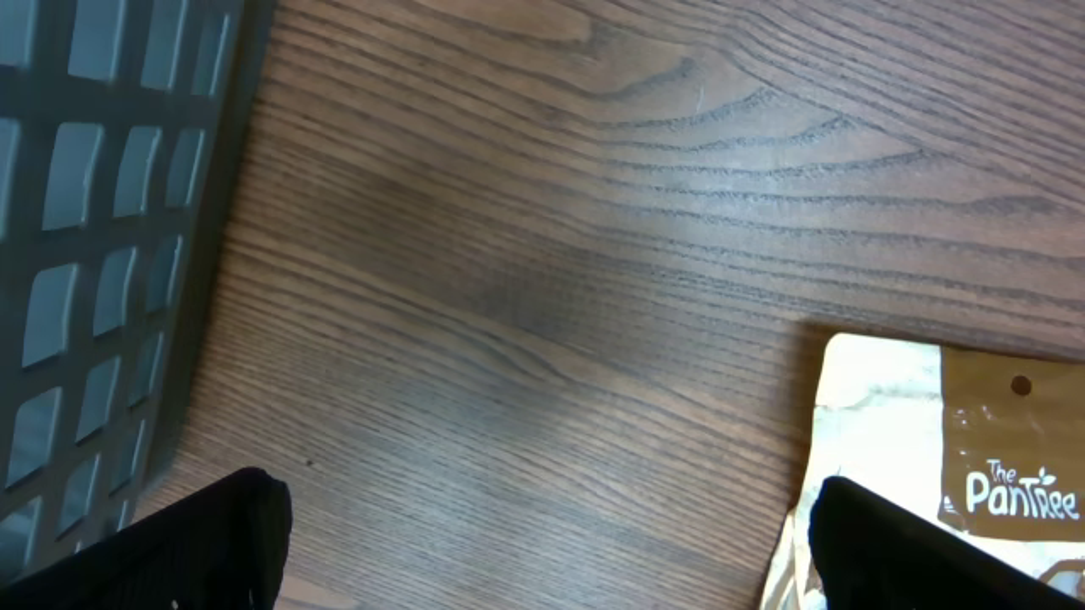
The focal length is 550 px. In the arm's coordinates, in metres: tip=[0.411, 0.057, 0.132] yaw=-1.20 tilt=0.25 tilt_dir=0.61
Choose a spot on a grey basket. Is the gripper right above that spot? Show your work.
Grey basket: at (129, 73)
Spot straight below the gripper: (562, 316)
Offset right in the picture ~ -0.108 m
Offset up in the picture ~ 0.080 m
Picture right, in the arm's axes = (cos(yaw), sin(yaw)) = (cos(-1.20), sin(-1.20)) = (0.362, -0.932)
Picture up, in the arm's axes = (-sin(yaw), cos(yaw)) = (0.932, 0.362)
Move = offset right * picture right + offset up * picture up = -0.108 * (0.362, -0.932) + 0.080 * (0.932, 0.362) = (0.035, 0.130) m
New position = tip + move = (0.411, 0.057) + (0.035, 0.130) = (0.446, 0.187) m
Length of the move = sqrt(0.035**2 + 0.130**2) = 0.135 m
Lined up (within 0.02 m)? 0.135 >= 0.02, so no
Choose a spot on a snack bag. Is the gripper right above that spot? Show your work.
Snack bag: at (951, 424)
Spot straight below the gripper: (562, 316)
Offset right in the picture ~ 0.156 m
Offset up in the picture ~ -0.037 m
Picture right, in the arm's axes = (cos(yaw), sin(yaw)) = (cos(-1.20), sin(-1.20)) = (0.362, -0.932)
Picture up, in the arm's axes = (-sin(yaw), cos(yaw)) = (0.932, 0.362)
Move = offset right * picture right + offset up * picture up = 0.156 * (0.362, -0.932) + (-0.037) * (0.932, 0.362) = (0.022, -0.159) m
New position = tip + move = (0.411, 0.057) + (0.022, -0.159) = (0.433, -0.102) m
Length of the move = sqrt(0.022**2 + (-0.159)**2) = 0.161 m
Lined up (within 0.02 m)? 0.161 >= 0.02, so no
